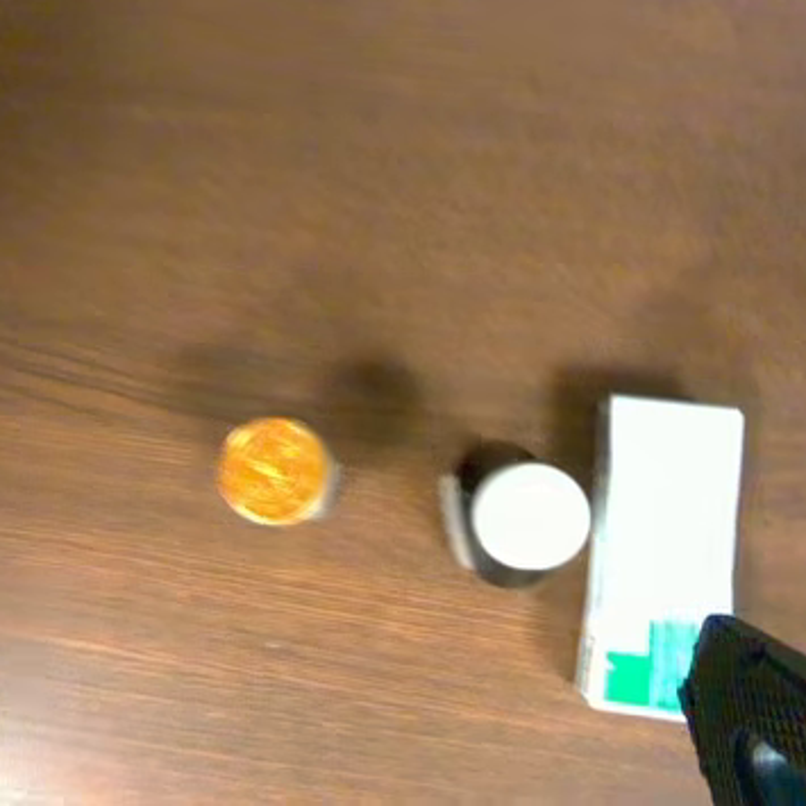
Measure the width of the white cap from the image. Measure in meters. 0.033 m
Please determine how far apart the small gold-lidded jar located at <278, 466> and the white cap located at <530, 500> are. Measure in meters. 0.103 m
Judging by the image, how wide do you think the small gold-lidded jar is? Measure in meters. 0.045 m
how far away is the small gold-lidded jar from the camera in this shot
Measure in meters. 0.278 m
